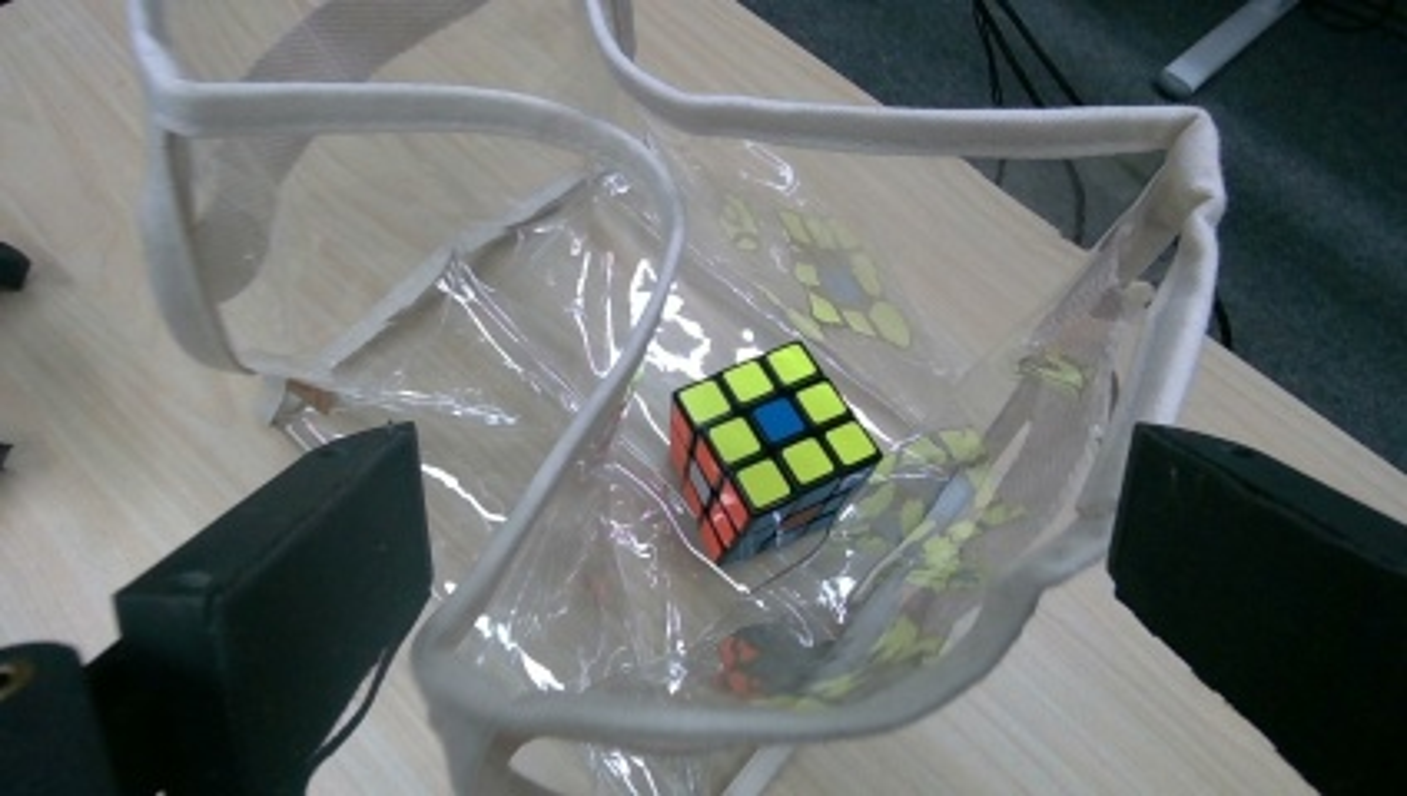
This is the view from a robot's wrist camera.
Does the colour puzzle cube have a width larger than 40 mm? Yes
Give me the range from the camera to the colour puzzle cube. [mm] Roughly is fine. 257
